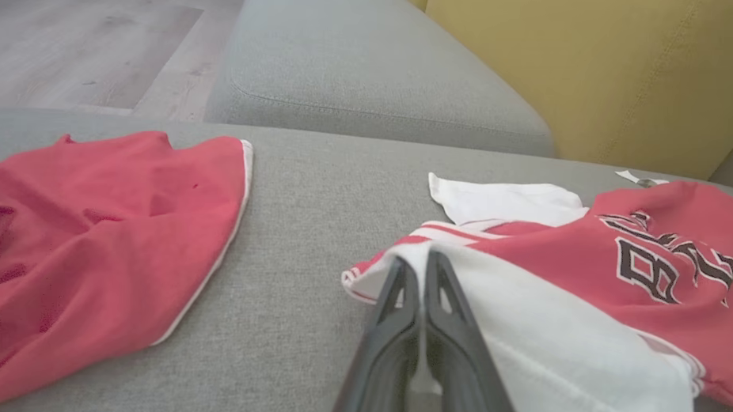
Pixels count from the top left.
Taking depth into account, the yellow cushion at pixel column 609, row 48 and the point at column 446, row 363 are 71.2 centimetres apart.
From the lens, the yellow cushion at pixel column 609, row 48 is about 59.7 centimetres away.
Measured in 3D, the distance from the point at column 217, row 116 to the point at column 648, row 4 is 65.2 centimetres.
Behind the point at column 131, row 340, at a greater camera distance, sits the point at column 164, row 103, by 101.7 centimetres.
